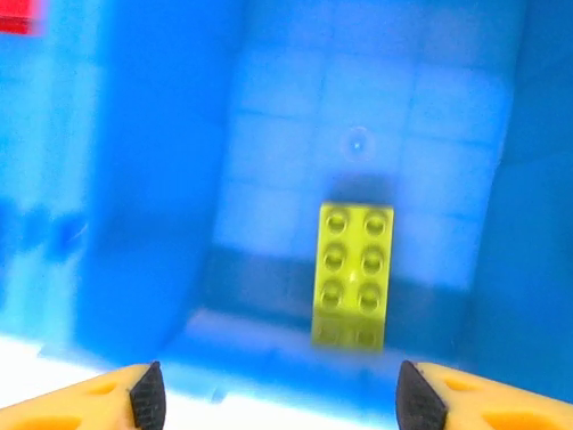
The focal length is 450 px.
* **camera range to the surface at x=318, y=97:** 21.9 centimeters
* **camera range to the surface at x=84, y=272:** 12.5 centimeters
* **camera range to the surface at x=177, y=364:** 17.7 centimeters
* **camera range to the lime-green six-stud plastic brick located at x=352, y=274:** 19.8 centimeters
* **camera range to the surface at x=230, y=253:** 22.6 centimeters
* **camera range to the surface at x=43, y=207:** 12.1 centimeters
